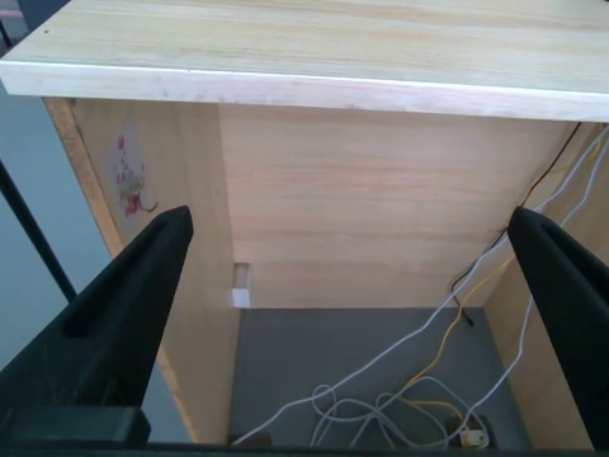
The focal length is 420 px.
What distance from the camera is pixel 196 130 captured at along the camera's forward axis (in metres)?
0.592

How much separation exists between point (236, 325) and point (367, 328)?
0.359 m

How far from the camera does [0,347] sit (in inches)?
48.46

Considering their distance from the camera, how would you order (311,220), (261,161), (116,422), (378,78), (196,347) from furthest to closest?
(311,220), (261,161), (196,347), (378,78), (116,422)

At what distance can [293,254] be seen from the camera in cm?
105.4

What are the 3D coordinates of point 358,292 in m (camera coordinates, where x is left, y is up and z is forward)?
(-0.153, -0.178, 1.175)

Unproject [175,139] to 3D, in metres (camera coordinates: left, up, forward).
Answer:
(0.143, 0.101, 0.491)

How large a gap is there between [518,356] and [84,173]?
1.108 metres

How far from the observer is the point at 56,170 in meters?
1.682

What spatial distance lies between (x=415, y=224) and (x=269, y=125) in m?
0.424

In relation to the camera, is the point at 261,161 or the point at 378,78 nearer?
the point at 378,78

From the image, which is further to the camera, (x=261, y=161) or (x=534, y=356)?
(x=534, y=356)

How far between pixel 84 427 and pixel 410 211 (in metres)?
0.943

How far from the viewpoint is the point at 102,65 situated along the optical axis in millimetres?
206

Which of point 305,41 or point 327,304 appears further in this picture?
point 327,304

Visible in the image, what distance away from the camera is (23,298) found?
4.355 feet

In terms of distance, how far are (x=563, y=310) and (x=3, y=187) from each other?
2.714 ft

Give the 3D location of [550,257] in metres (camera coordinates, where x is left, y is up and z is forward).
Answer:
(-0.065, -0.008, 0.109)

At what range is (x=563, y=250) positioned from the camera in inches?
4.35

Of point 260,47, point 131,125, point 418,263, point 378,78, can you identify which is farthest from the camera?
point 418,263

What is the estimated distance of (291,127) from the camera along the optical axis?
80.4 centimetres

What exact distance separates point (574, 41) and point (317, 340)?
986 millimetres

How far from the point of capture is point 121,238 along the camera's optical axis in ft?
1.088
